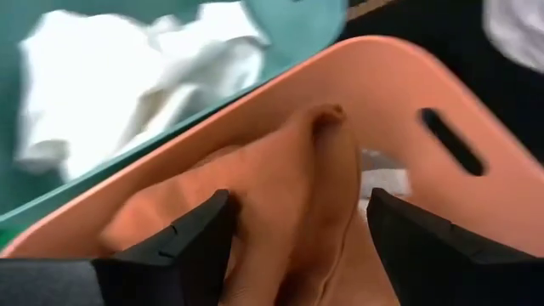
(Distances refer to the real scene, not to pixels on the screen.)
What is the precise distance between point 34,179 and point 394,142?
0.955ft

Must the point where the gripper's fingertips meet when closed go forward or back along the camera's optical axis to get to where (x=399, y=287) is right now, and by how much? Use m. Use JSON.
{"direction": "back", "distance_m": 0.027}

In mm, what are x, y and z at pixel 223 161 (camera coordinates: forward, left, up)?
(117, 21, -2)

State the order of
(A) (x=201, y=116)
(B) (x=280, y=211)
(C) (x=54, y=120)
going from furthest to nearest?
(C) (x=54, y=120) > (A) (x=201, y=116) > (B) (x=280, y=211)

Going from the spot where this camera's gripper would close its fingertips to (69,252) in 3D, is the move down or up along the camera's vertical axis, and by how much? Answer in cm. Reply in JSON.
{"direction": "down", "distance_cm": 3.0}

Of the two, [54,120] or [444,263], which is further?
[54,120]

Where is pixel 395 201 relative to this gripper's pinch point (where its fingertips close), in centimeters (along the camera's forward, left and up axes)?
(-1.8, -3.0, 0.4)

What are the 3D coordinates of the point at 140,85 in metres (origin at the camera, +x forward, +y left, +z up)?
(0.189, 0.092, 0.049)

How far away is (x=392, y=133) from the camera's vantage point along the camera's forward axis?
21.7 centimetres

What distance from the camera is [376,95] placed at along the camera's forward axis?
20.0cm

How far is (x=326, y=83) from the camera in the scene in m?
0.18

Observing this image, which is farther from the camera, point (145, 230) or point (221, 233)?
point (145, 230)

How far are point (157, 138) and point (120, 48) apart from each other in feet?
0.36

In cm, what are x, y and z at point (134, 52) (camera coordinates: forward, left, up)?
(20.2, 10.3, 7.7)

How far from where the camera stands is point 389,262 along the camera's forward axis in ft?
0.29

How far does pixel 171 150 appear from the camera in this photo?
14.1 cm

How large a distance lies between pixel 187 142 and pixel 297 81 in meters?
0.07

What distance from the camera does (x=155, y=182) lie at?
0.481 feet

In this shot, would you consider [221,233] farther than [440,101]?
No

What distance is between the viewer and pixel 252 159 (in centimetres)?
11.1

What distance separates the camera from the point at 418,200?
22.2 centimetres

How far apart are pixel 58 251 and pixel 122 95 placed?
0.10 m

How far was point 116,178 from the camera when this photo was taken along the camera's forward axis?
0.13 metres

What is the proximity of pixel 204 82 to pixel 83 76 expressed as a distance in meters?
0.09

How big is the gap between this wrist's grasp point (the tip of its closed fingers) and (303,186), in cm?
0.7

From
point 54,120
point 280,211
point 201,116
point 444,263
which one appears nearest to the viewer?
point 444,263

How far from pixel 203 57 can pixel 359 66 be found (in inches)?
5.18
